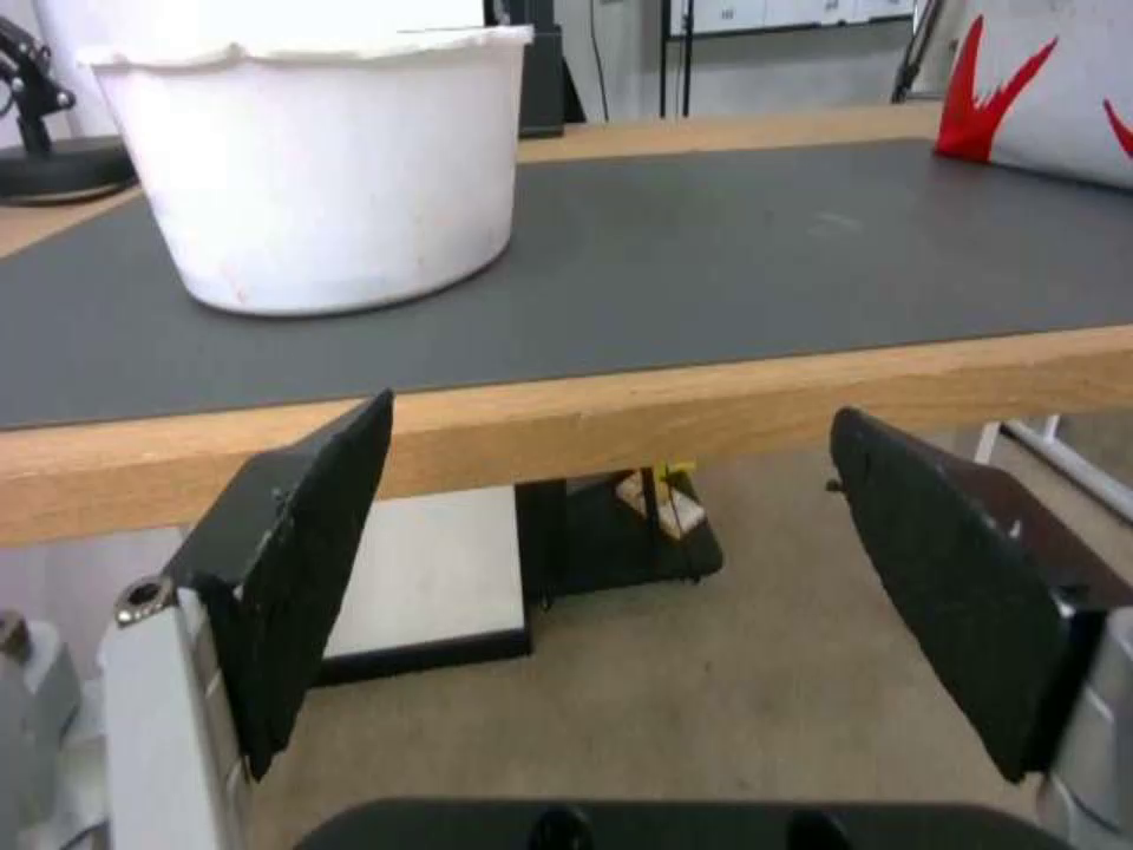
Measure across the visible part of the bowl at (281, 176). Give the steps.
Real span ≈ 18.3 cm
Endpoints: (142, 184), (514, 165)
Span in pixels = √((514 - 142)² + (184 - 165)²) = 372 px
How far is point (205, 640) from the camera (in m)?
0.076
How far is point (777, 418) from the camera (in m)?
0.235
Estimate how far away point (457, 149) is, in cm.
28.4
